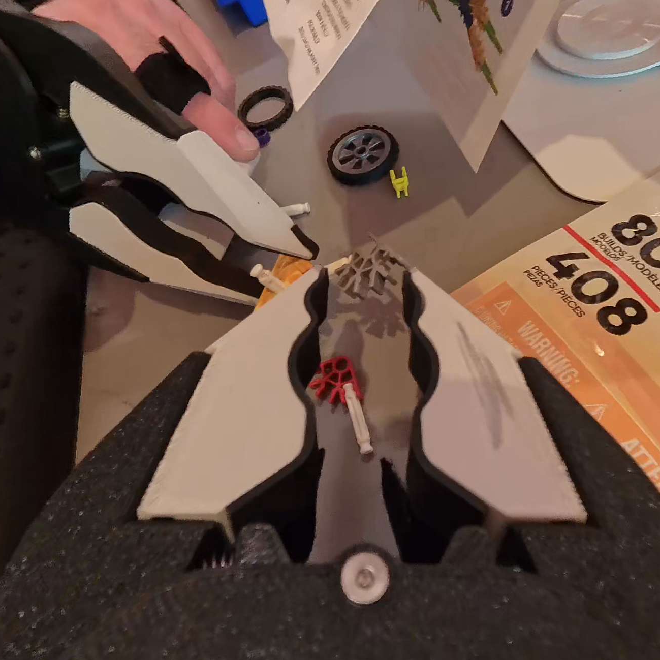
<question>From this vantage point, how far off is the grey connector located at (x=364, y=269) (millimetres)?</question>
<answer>144 millimetres.</answer>
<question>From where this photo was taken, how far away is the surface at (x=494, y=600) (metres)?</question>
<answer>About 0.049 metres.</answer>
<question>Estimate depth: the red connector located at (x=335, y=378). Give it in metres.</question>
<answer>0.205 metres, roughly.</answer>
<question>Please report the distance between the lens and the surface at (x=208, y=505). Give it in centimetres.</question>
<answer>Approximately 6.6 centimetres.</answer>
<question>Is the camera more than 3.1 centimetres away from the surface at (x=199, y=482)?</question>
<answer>yep</answer>
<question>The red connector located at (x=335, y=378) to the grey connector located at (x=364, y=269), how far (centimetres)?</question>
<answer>Roughly 7.7 centimetres.</answer>
